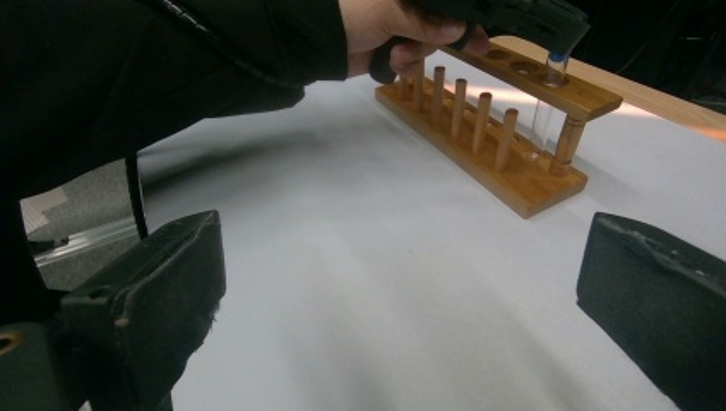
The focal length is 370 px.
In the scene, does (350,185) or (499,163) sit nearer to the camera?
(499,163)

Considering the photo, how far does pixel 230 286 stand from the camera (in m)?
0.265

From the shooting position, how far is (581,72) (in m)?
0.518

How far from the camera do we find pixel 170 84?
0.272 m

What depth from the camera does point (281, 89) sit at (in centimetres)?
30.8

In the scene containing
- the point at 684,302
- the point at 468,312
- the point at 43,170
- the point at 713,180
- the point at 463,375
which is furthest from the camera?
the point at 713,180

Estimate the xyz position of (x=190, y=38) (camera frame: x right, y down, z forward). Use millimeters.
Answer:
(-122, -119, 264)

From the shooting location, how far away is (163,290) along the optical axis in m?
0.066

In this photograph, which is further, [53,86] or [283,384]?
[53,86]

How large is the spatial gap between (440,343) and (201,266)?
181 millimetres

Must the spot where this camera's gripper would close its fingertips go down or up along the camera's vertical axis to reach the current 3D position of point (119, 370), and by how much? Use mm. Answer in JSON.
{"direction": "down", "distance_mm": 20}

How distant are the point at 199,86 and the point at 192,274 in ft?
0.806

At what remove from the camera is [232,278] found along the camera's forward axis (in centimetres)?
27.0

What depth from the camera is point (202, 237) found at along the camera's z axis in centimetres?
7.9

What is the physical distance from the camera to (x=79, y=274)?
3.575 ft

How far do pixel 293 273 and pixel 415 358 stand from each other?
104 millimetres

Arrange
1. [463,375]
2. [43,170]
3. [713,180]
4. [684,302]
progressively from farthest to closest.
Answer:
[713,180] > [43,170] > [463,375] > [684,302]

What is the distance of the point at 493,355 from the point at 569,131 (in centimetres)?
17.5

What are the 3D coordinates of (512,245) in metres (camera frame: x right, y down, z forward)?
(0.111, 0.030, 0.275)

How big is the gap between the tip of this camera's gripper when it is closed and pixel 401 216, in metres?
0.194

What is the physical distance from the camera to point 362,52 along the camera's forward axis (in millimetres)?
303

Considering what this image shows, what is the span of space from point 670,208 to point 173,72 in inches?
15.53

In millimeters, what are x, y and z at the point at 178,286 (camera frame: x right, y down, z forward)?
(-35, 16, 71)

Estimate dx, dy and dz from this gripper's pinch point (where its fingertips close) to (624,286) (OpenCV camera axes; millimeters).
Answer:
(45, 10, -37)

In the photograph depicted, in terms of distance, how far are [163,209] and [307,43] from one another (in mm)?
192

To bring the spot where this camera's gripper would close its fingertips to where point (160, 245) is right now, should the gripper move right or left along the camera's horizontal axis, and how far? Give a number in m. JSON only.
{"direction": "left", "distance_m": 0.048}

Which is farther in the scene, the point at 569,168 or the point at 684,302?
the point at 569,168
